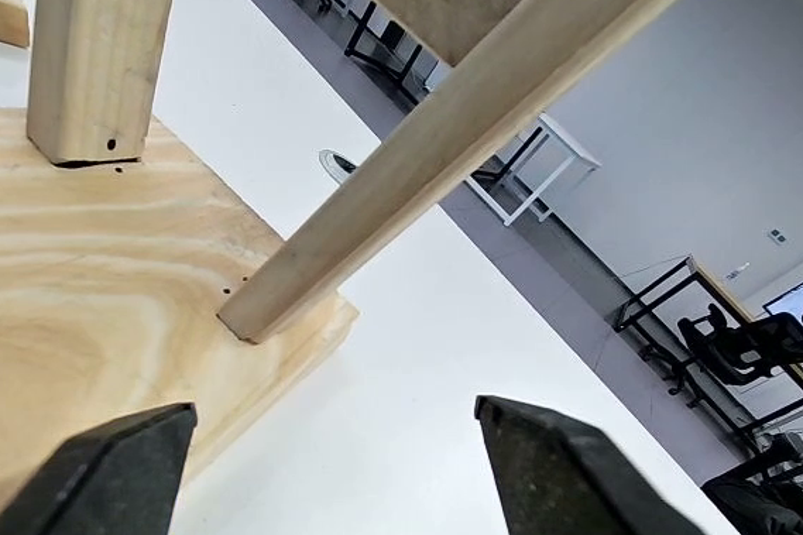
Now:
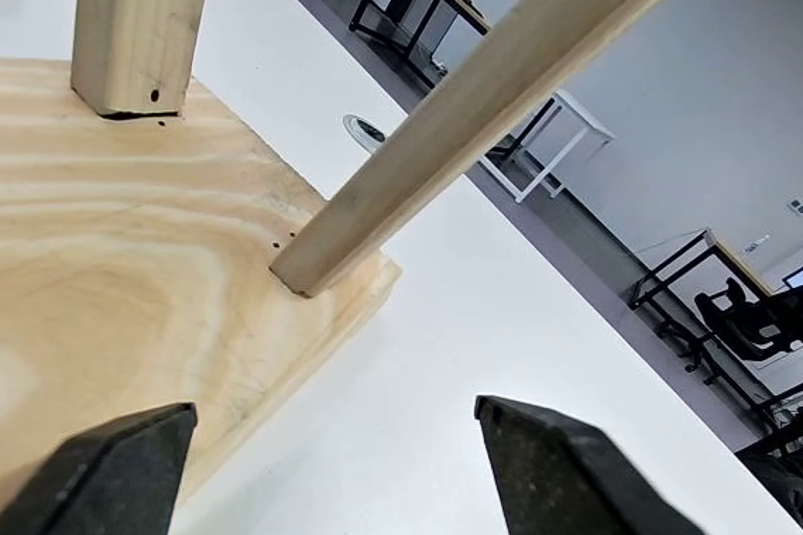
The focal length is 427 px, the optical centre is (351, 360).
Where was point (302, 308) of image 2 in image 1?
[247, 355]
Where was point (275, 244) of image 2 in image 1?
[226, 290]
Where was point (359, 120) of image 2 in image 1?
[335, 156]
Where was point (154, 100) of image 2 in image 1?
[111, 149]
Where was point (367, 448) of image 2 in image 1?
[312, 492]
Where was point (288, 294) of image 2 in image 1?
[234, 341]
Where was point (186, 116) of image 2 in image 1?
[146, 161]
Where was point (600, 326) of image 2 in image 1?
[567, 360]
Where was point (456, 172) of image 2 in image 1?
[386, 238]
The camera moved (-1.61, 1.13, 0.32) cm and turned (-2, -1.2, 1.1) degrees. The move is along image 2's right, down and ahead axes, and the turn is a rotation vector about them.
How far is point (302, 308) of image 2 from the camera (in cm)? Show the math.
Same point in image 1: (247, 355)
Lens distortion: small
With the camera's turn undone = (247, 355) rotated by (2, 1.2, -1.1) degrees = (256, 342)
Parallax in x = 256 - 302 = -46 px
Pixels from centre = 256 - 351 = -95 px
Depth = (focal length · move right - pixels from centre · move ahead) / parallax = (427 · (-1.61) - (-95) · 0.32) / (-46) = (-687.47 - (-30.4)) / (-46) = -657.07 / (-46) = 14.3 cm
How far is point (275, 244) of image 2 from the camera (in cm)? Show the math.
Same point in image 1: (226, 290)
Lens distortion: small
With the camera's turn undone = (226, 290) rotated by (2, 1.2, -1.1) degrees = (233, 277)
Parallax in x = 233 - 275 = -42 px
Pixels from centre = 233 - 351 = -118 px
Depth = (focal length · move right - pixels from centre · move ahead) / parallax = (427 · (-1.61) - (-118) · 0.32) / (-42) = (-687.47 - (-37.76)) / (-42) = -649.71 / (-42) = 15.5 cm
